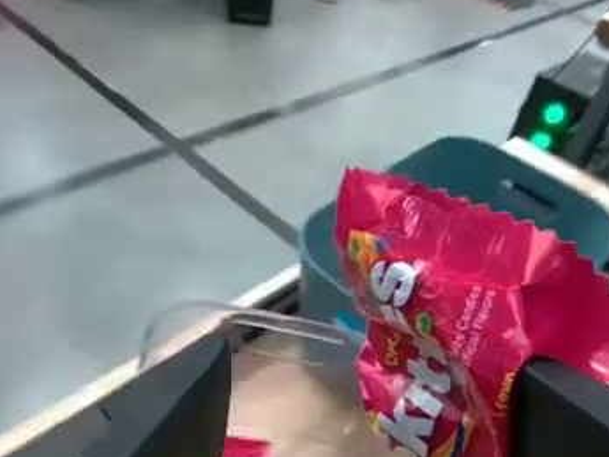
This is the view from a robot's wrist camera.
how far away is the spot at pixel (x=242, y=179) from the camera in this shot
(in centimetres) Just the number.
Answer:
214.6
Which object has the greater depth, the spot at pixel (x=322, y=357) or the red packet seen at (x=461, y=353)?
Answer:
spot at pixel (x=322, y=357)
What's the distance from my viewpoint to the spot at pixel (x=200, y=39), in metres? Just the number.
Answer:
3.044
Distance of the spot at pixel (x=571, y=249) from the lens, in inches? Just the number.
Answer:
3.6
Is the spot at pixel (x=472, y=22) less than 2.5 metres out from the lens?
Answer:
No
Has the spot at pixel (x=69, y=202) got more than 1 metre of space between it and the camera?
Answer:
Yes
